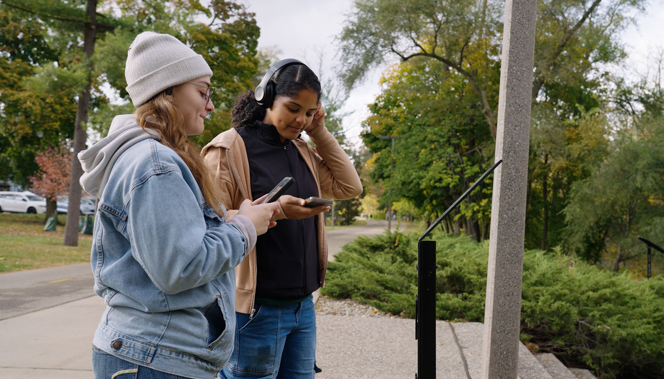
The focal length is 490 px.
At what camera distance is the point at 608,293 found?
580 centimetres

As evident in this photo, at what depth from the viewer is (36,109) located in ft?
44.4

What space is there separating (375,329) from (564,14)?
40.9 feet

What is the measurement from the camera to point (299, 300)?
2.02 m

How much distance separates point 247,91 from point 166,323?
4.10ft

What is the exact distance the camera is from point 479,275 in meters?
6.39

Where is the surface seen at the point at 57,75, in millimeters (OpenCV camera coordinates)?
(-7269, -3009, 12961)

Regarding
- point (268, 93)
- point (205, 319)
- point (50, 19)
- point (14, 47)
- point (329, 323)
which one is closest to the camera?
point (205, 319)

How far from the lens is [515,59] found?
287 cm

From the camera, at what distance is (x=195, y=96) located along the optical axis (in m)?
1.44

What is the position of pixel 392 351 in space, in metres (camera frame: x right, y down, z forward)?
(0.56, 1.50, 4.50)

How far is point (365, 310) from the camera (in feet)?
21.1

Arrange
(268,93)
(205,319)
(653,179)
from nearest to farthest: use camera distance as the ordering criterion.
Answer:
(205,319) → (268,93) → (653,179)

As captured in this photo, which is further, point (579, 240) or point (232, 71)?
point (232, 71)

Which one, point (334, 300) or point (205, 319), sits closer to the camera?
point (205, 319)

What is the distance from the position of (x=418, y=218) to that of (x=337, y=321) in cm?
2235

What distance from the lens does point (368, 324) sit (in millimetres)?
5480

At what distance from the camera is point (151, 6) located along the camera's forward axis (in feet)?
46.5

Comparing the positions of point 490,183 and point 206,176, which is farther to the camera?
point 490,183

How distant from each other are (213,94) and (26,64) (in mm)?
7031

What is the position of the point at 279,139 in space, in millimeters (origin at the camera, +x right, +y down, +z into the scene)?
(-226, -216, 2107)

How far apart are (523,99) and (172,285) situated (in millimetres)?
2367

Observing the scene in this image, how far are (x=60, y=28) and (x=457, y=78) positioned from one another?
12752 mm
